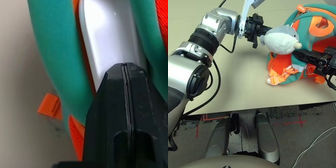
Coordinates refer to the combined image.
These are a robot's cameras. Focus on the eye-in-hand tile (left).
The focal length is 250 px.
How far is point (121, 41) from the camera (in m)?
0.11
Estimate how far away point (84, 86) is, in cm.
11.9
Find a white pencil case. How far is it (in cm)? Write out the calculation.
Pixel: (106, 31)
Edges: (84, 41), (135, 29)
Apparent size = sqrt((135 - 84)**2 + (41 - 29)**2) = 52 px
True size ~ 2.3 cm
Distance from the camera = focal length * true size / apparent size = 250 * 2.3 / 52 = 11.1 cm
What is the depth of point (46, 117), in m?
0.24
